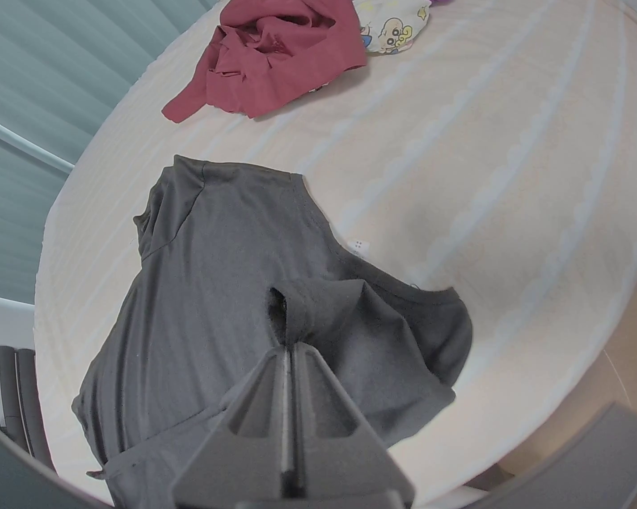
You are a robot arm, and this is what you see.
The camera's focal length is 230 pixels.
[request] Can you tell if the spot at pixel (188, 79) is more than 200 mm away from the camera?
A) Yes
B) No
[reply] A
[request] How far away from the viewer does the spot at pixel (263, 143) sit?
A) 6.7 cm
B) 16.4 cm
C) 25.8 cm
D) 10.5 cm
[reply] C
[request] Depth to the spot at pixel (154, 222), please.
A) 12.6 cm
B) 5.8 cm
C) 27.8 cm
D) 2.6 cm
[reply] C
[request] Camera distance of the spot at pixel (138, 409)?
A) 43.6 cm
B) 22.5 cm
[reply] B
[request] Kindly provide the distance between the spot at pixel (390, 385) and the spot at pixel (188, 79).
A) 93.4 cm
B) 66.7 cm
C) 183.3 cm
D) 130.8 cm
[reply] B
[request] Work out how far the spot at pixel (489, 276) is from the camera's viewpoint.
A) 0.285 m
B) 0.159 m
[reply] B
